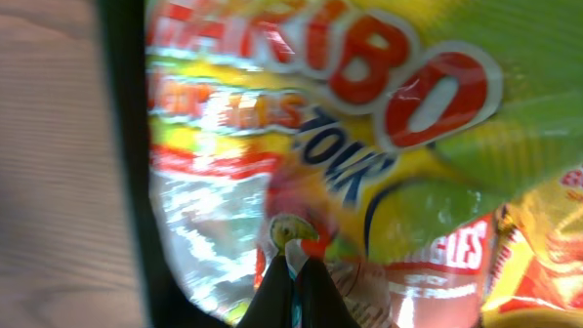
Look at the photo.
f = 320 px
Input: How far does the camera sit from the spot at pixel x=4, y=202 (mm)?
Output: about 243 millimetres
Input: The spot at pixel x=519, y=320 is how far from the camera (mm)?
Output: about 125 millimetres
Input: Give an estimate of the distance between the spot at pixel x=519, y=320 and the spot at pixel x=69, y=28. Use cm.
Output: about 27.7 centimetres
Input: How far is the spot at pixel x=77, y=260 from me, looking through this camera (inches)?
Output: about 9.5 inches
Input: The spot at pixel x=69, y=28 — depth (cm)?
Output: about 19.2 centimetres
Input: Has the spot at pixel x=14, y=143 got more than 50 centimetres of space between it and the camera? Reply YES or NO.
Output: NO
